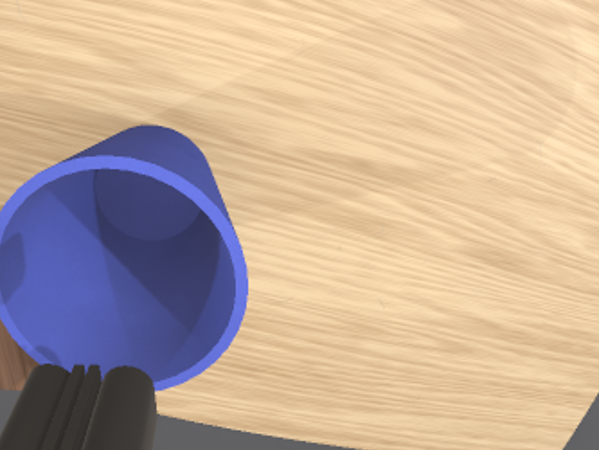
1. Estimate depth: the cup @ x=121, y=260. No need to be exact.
I'd say 20 centimeters.
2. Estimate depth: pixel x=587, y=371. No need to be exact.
I'd say 27 centimeters.
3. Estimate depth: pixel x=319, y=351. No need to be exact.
I'd say 24 centimeters.
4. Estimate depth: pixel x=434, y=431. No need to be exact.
I'd say 27 centimeters.
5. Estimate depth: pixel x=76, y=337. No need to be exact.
I'd say 15 centimeters.
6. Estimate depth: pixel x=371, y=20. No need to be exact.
I'd say 20 centimeters.
